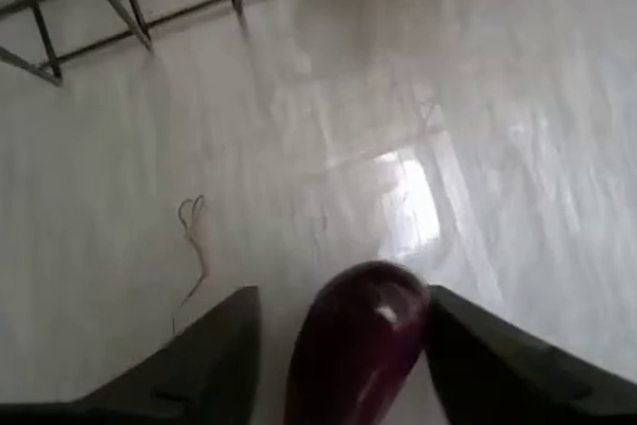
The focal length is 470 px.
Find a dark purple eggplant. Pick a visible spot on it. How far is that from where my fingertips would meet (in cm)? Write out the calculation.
Where the fingertips would meet: at (345, 310), depth: about 10.9 cm
Dark purple eggplant: at (352, 356), depth: about 9.4 cm
Forward = object depth - fingertip depth = 9.4 - 10.9 = -1.5 cm
Right of the fingertips: about 0.0 cm
Down from the fingertips: about 0.7 cm
Distance = sqrt(forward^2 + right^2 + down^2) = sqrt((-1.5)^2 + 0.0^2 + 0.7^2) = 1.7 cm
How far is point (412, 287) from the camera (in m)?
0.10
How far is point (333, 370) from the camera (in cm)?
9.5
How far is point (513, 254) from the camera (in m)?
0.12
